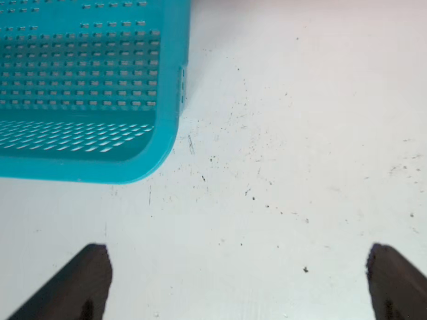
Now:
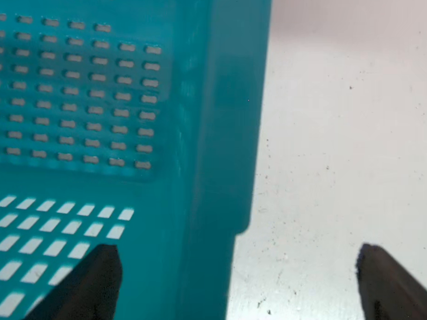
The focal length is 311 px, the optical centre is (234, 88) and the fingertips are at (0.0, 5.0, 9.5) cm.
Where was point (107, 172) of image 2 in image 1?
[145, 109]
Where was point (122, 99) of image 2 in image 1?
[153, 64]
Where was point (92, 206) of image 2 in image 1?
[134, 124]
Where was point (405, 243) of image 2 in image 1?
[347, 143]
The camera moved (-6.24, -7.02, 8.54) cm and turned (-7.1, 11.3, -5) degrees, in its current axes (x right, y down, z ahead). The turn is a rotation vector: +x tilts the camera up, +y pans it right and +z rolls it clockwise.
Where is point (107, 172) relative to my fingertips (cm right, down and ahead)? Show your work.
In image 1: (145, 109)
Lens distortion: small
With the camera's turn undone = (145, 109) rotated by (7.1, -11.3, 5) degrees = (74, 59)
Shift in y = 59 - 172 = -113 px
Pixels from centre = 59 - 88 = -29 px
Depth = (focal length * move down - pixels from centre * move ahead) / shift = (311 * (-7.02) - (-29) * 8.54) / (-113) = (-2183.22 - (-247.66)) / (-113) = -1935.56 / (-113) = 17.1 cm
Right of the camera ~ -7.0 cm
Down from the camera ~ 4.3 cm
Offset = (right, down, depth) - fingertips = (-7.0, 4.3, 17.1) - (0.0, 5.0, 9.5) = (-7.0, -0.7, 7.6) cm
Would the fingertips close on that exact spot? no
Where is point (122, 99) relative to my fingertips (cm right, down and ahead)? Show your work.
In image 1: (153, 64)
Lens distortion: small
With the camera's turn undone = (153, 64) rotated by (7.1, -11.3, 5) degrees = (85, 11)
Shift in y = 11 - 99 = -88 px
Pixels from centre = 11 - 88 = -77 px
Depth = (focal length * move down - pixels from centre * move ahead) / shift = (311 * (-7.02) - (-77) * 8.54) / (-88) = (-2183.22 - (-657.58)) / (-88) = -1525.64 / (-88) = 17.3 cm
Right of the camera = (x - centre x) * depth / focal length = (122 - 234) * 17.3 / 311 = -6.2 cm
Down from the camera = (y - centre y) * depth / focal length = (99 - 88) * 17.3 / 311 = 0.6 cm
Offset = (right, down, depth) - fingertips = (-6.2, 0.6, 17.3) - (0.0, 5.0, 9.5) = (-6.2, -4.4, 7.8) cm
Would the fingertips close on that exact spot? no
